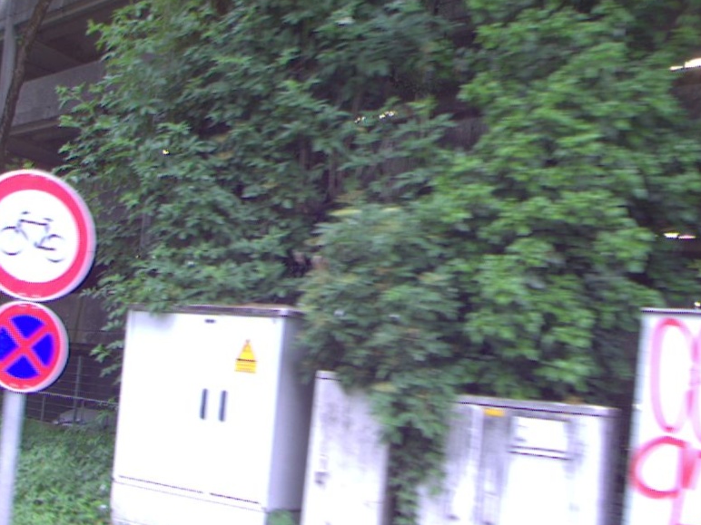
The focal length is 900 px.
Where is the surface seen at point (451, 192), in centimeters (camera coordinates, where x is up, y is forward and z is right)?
(41, 563, 62)

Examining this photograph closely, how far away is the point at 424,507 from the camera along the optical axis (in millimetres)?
5306

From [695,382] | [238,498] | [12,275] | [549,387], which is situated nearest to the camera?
[12,275]

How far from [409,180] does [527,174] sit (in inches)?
33.8

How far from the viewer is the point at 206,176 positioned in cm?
690

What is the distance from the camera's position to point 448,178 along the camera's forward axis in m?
6.88

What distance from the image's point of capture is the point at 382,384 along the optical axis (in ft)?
17.9

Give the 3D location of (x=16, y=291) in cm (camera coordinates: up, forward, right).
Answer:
(-13, 419, -156)

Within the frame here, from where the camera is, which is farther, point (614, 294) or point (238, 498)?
point (238, 498)

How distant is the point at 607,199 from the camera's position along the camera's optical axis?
16.7 ft

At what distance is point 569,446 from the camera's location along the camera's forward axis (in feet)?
16.1

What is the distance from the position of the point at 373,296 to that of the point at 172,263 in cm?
188

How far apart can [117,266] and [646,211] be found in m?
4.68

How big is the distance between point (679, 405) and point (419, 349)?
1.46m

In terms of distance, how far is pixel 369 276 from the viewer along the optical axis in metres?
5.70

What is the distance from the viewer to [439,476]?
528cm

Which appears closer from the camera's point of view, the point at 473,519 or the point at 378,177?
the point at 473,519

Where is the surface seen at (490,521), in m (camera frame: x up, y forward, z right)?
(-1.44, 5.06, 0.81)

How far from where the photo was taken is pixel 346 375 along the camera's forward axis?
5733 millimetres

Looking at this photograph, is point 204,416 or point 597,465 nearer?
point 597,465

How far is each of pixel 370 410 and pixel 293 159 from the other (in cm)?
234

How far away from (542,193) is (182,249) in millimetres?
3472

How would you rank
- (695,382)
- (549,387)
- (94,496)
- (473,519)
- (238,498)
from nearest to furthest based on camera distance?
(695,382) → (473,519) → (549,387) → (238,498) → (94,496)
